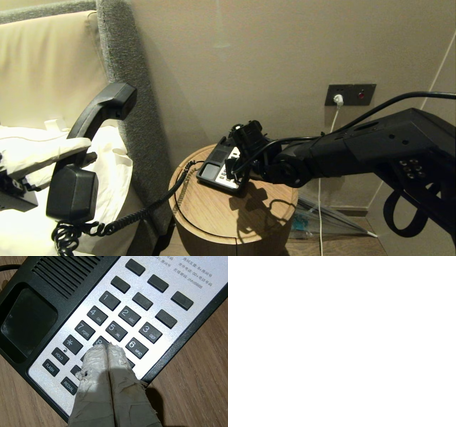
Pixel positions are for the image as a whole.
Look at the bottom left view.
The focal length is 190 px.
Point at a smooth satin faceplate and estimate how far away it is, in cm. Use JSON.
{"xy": [73, 325], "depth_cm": 15.3}
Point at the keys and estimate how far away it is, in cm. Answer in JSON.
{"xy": [117, 326], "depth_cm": 14.3}
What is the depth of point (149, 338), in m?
0.138
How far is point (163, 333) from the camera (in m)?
0.137
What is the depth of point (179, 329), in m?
0.135
